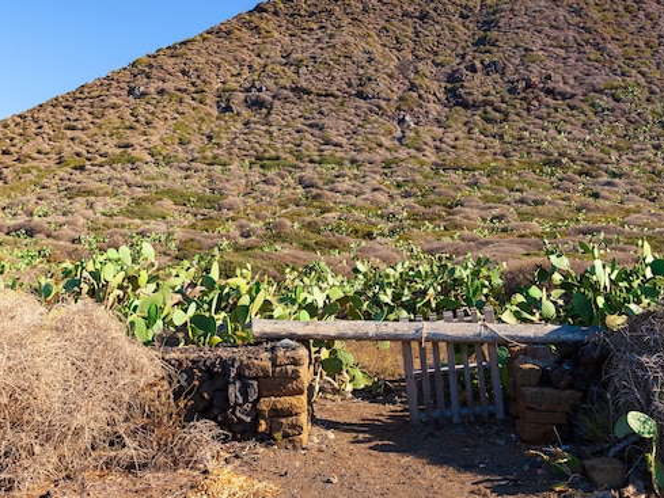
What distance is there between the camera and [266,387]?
5.04 meters

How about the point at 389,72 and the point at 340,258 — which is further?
the point at 389,72

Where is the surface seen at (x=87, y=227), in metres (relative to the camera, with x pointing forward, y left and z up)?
(24.87, 9.59, 0.85)

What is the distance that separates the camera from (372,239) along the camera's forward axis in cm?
2338

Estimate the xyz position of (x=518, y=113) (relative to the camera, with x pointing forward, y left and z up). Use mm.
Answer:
(44963, -13267, 9685)

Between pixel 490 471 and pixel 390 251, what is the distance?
48.6ft

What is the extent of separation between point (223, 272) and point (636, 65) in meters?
43.5

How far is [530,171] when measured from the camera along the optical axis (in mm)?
36352

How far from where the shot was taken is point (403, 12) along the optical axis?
59.4 meters

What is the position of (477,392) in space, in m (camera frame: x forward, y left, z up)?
(6.20, -1.43, -1.41)

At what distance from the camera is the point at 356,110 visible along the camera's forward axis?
46.1m

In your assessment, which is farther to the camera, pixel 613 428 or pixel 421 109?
pixel 421 109

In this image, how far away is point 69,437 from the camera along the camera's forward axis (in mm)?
4385

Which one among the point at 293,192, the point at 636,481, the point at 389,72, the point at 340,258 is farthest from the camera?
the point at 389,72

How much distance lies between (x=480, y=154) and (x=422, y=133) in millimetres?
4831

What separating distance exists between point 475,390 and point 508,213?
72.2ft

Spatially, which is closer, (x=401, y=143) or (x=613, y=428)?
(x=613, y=428)

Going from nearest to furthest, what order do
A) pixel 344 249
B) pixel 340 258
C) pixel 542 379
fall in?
pixel 542 379 < pixel 340 258 < pixel 344 249

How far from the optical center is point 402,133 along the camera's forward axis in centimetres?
4368

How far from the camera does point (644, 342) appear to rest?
4697 millimetres

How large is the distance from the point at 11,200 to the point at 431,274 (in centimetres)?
2773

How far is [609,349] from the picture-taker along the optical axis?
16.7ft

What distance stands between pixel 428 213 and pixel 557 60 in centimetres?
2913
